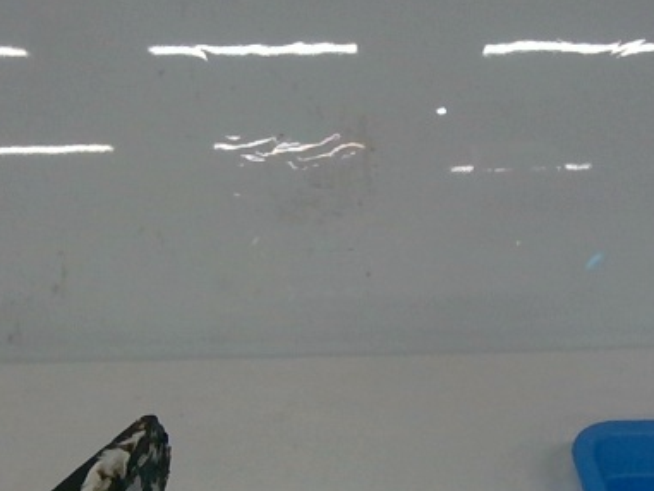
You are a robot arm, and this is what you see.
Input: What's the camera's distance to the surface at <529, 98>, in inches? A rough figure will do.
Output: ~22 in
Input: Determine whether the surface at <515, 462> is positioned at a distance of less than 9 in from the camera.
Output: no
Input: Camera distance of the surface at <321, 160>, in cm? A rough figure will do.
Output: ~58 cm
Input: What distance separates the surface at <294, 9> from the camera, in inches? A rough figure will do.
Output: ~22 in
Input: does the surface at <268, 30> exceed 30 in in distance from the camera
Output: no
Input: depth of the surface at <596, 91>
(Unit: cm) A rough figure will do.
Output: ~56 cm
